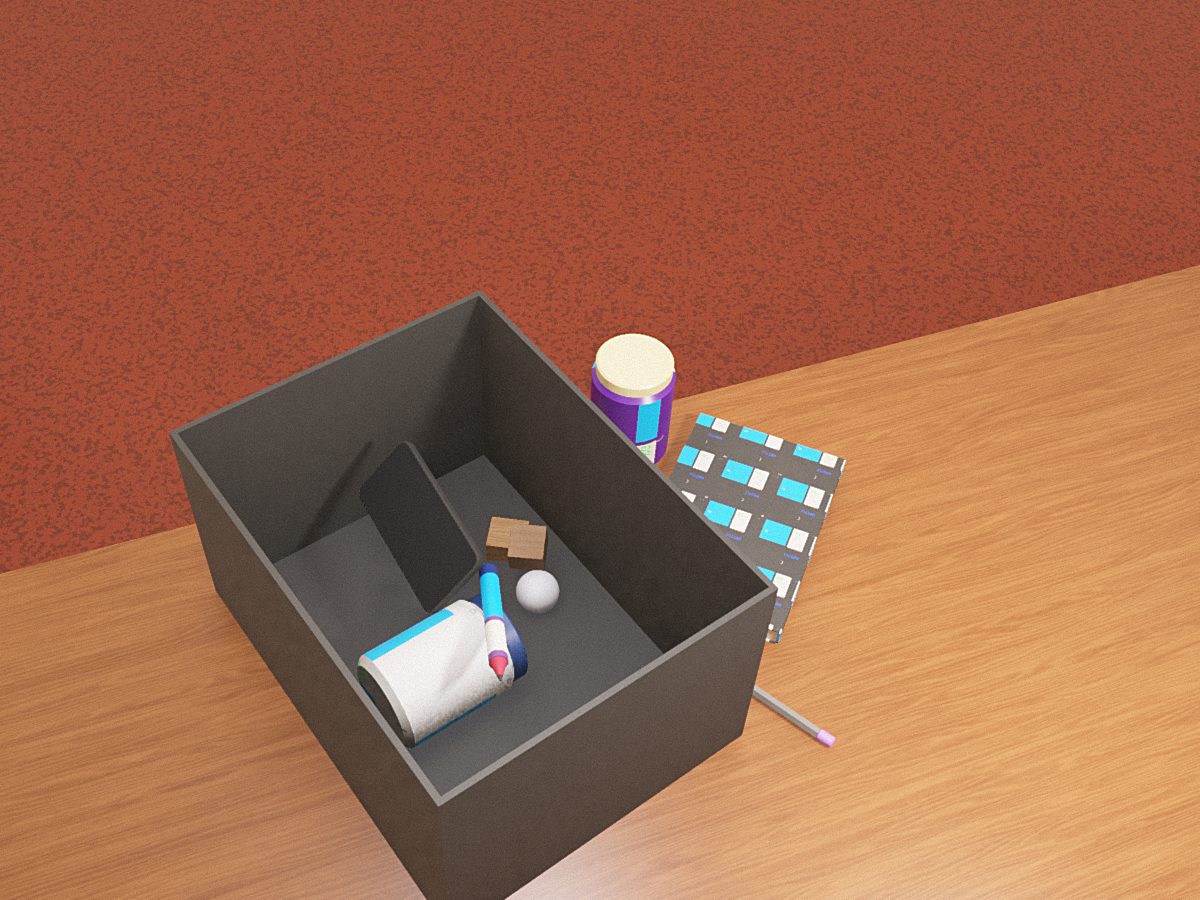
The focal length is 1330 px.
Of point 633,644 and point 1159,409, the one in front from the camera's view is point 633,644.
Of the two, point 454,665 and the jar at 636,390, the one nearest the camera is point 454,665.
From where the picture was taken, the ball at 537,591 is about 1.2m away.
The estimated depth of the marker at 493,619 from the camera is 1.1m.
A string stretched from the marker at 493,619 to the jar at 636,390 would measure 0.3m.
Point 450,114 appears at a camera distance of 2.8m.
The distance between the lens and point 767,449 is 1.4m.
